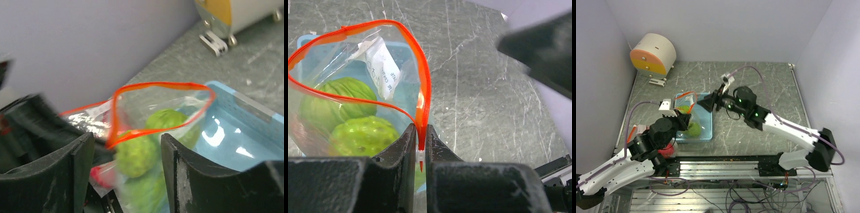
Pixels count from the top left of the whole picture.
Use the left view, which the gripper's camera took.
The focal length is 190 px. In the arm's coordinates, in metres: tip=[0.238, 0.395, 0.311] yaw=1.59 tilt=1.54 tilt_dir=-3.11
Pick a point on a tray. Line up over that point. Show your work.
Tray: at (238, 137)
Spot straight below the gripper: (210, 206)
Error right in the picture ≈ 0.087 m
Error up in the picture ≈ 0.126 m
Picture right, in the arm's axes = (cos(yaw), sin(yaw)) = (cos(1.59), sin(1.59)) = (-0.019, 1.000)
Picture up, in the arm's axes = (-sin(yaw), cos(yaw)) = (-1.000, -0.019)
Move = error right · picture right + error up · picture up = 0.087 · (-0.019, 1.000) + 0.126 · (-1.000, -0.019) = (-0.128, 0.085) m
Goal = tip + move = (0.238, 0.395) + (-0.128, 0.085) = (0.110, 0.480) m
Distance to move = √((-0.128)² + 0.085²) = 0.154 m
Already lined up (within 0.02 m)? 0.154 ≥ 0.02, so no
